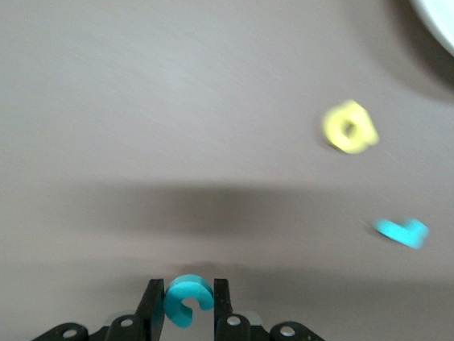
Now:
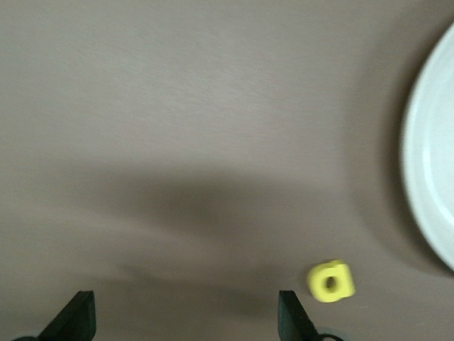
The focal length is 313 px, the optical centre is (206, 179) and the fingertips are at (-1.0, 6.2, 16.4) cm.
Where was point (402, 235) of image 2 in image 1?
[417, 64]
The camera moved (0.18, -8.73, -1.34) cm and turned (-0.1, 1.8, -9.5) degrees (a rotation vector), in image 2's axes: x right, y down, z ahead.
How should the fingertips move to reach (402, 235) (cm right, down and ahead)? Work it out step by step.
In image 1: (417, 64)
Lens distortion: small
Corrected for the turn = (417, 64) rotated by (0.1, -1.8, 9.5) degrees = (419, 101)
Shift in y = 101 - 235 = -134 px
Pixels from centre = 101 - 179 = -78 px
Depth = (focal length * move down - pixels from centre * move ahead) / shift = (313 * (-8.73) - (-78) * (-1.34)) / (-134) = (-2732.49 - 104.52) / (-134) = -2837.01 / (-134) = 21.2 cm
Right of the camera ≈ 13.4 cm
Down from the camera ≈ 3.9 cm
From the fingertips = (right, down, depth) - fingertips = (13.4, 3.9, 21.2) - (-1.0, 6.2, 16.4) = (14.4, -2.3, 4.8) cm
Between the fingers? no
